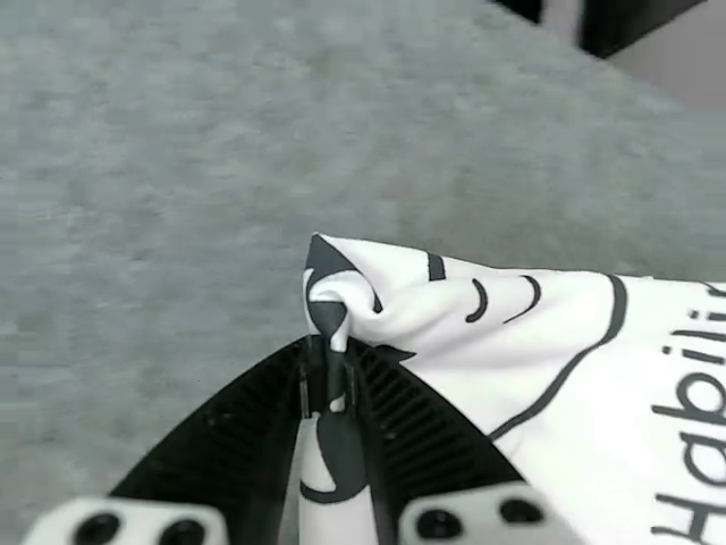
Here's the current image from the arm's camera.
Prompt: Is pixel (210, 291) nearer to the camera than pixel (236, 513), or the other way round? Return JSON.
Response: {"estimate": "pixel (236, 513)"}

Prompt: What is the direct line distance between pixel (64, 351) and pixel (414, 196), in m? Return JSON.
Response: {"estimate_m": 0.153}

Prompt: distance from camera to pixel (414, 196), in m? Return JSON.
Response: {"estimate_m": 0.233}

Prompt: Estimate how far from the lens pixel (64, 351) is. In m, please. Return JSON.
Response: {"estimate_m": 0.187}

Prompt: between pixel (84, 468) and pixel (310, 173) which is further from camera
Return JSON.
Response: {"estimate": "pixel (310, 173)"}

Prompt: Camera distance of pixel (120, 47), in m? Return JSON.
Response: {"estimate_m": 0.208}

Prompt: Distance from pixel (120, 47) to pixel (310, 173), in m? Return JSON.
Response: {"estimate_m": 0.090}

